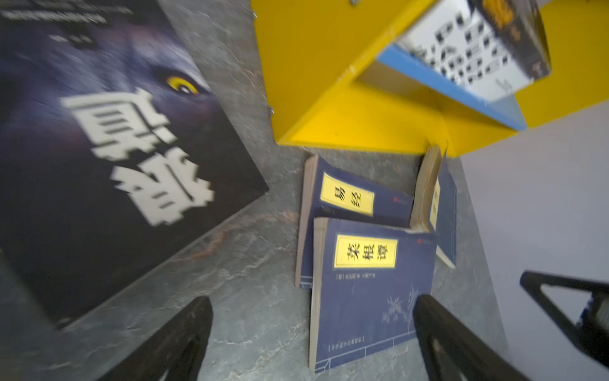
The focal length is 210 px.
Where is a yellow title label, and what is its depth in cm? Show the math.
Location: (360, 251)
Endpoints: (364, 267), (367, 237)
Size in the image = √((367 − 364)² + (267 − 237)²) = 30 px
Real size ≈ 3.1 cm
Distance from the camera = focal length × real size ÷ size in the image = 210 × 3.1 ÷ 30 = 21.7 cm
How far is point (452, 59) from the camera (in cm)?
16.8
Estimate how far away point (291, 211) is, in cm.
23.4
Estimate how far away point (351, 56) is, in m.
0.151
